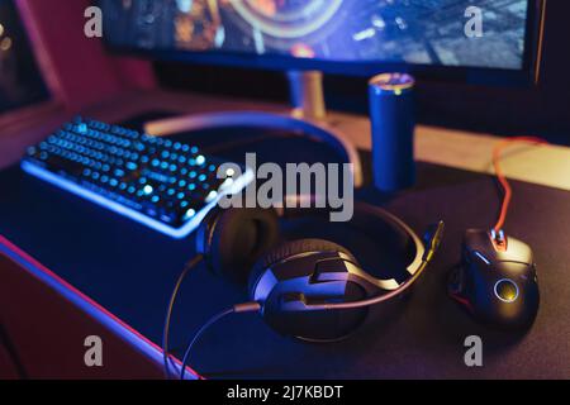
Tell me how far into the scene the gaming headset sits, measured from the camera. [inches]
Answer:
Roughly 26.9 inches
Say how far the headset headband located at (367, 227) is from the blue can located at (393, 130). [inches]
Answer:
Roughly 4.6 inches
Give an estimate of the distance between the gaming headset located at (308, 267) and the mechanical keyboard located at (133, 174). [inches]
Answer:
Roughly 14.0 inches
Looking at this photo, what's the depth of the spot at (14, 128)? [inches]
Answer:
Roughly 51.4 inches
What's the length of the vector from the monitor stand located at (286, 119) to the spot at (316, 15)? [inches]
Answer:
Roughly 7.8 inches
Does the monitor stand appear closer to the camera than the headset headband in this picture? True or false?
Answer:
False
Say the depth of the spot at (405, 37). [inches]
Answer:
Roughly 34.0 inches
